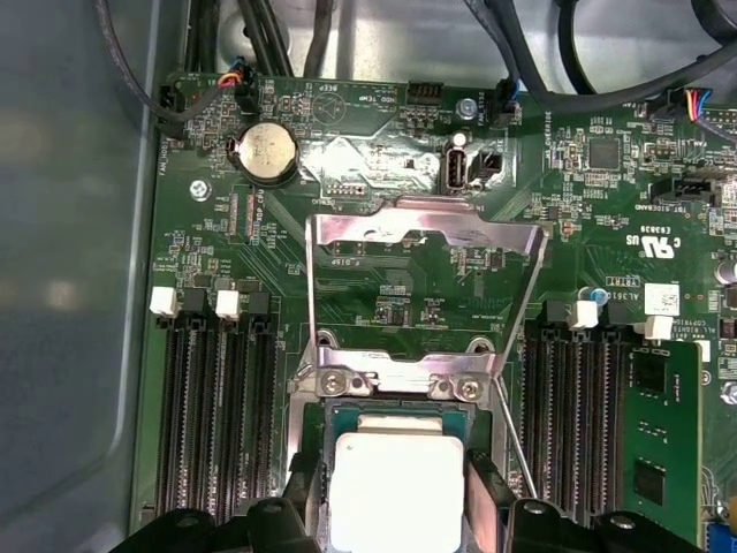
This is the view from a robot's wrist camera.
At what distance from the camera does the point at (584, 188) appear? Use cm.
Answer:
16.7 centimeters
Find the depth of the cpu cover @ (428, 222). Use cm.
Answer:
16.0 centimeters
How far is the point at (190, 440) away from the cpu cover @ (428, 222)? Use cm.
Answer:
11.1 centimeters
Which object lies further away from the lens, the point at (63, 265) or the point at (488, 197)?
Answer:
the point at (488, 197)
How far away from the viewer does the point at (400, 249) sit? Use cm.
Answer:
16.3 centimeters
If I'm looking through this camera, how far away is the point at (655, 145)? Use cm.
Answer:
16.9 centimeters
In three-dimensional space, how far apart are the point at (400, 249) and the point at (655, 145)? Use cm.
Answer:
10.4 centimeters
